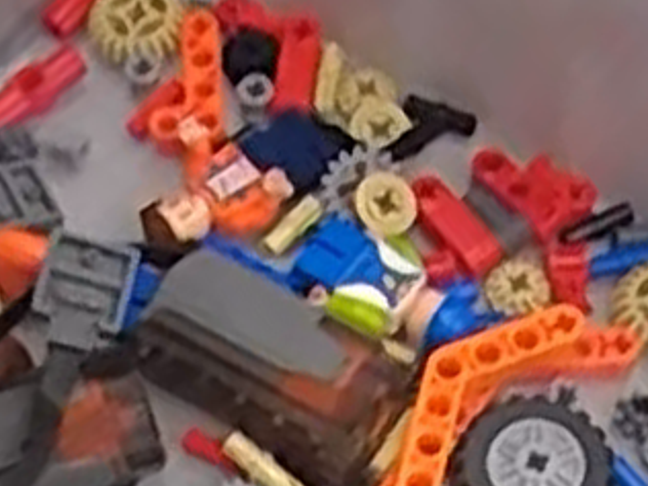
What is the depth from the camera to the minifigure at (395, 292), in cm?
29.6
